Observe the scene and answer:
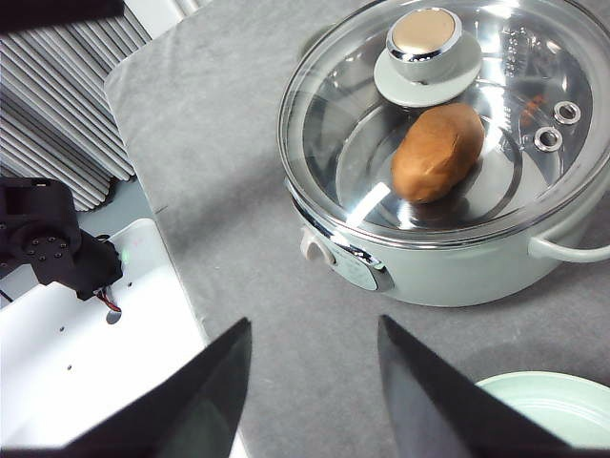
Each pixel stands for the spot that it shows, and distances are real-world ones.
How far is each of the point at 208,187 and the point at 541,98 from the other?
365 mm

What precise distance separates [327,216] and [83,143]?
4.882 feet

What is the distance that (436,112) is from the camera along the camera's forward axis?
35.4 cm

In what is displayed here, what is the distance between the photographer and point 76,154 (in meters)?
1.536

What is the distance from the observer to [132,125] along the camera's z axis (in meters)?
0.627

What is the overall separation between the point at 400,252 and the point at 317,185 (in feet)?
0.293

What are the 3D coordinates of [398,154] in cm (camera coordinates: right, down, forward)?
(7.0, -6.0, 35.2)

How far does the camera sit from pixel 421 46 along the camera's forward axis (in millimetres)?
267

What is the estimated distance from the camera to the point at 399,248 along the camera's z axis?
0.913 feet

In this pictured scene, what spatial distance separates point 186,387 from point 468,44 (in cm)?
27.3

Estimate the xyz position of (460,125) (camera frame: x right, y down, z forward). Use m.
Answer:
(0.116, -0.081, 0.341)

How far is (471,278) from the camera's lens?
298 millimetres

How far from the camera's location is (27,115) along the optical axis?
1.363 metres

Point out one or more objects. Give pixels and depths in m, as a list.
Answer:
- orange-brown potato [438, 151]: 0.334 m
- black fixture [57, 247]: 0.415 m

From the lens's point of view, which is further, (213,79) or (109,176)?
(109,176)

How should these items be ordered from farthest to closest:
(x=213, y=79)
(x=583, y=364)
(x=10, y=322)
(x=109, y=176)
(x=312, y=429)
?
(x=109, y=176)
(x=213, y=79)
(x=10, y=322)
(x=312, y=429)
(x=583, y=364)

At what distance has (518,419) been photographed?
0.246 ft

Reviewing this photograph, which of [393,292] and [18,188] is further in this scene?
[18,188]
